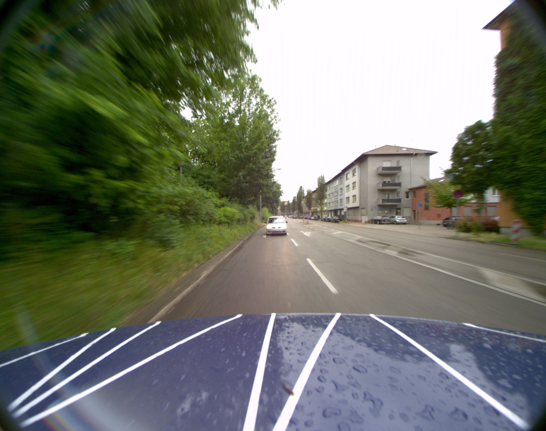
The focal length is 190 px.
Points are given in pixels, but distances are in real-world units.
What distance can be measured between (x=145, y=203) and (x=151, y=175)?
1.45m

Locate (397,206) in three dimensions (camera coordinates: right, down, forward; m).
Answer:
(23.29, -2.08, 36.18)

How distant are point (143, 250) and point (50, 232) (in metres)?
1.71

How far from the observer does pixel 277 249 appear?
9.39m

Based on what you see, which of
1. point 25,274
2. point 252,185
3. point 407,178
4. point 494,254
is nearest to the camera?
point 25,274

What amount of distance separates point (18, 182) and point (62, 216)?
4.98ft

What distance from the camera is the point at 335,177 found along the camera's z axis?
56.9 metres

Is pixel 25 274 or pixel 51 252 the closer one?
pixel 25 274

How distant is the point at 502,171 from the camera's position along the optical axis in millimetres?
13269

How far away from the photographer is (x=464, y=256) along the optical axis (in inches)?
295

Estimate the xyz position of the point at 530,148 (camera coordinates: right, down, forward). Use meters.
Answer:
(15.76, -4.28, 11.80)

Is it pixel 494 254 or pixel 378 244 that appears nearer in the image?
pixel 494 254

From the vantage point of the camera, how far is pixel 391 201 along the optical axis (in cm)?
3476

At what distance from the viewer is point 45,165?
9.15 feet

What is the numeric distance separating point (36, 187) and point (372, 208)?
132ft

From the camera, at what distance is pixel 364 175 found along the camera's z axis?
126ft

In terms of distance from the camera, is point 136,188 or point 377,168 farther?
point 377,168

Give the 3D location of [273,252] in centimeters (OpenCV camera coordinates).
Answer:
(-5, 166, 920)

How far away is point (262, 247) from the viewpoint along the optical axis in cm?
1034

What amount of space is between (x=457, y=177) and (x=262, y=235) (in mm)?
14277

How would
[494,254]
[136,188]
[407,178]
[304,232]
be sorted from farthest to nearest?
[407,178], [304,232], [494,254], [136,188]

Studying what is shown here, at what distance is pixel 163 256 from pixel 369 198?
37.9 metres

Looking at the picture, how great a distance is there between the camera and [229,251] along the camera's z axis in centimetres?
885
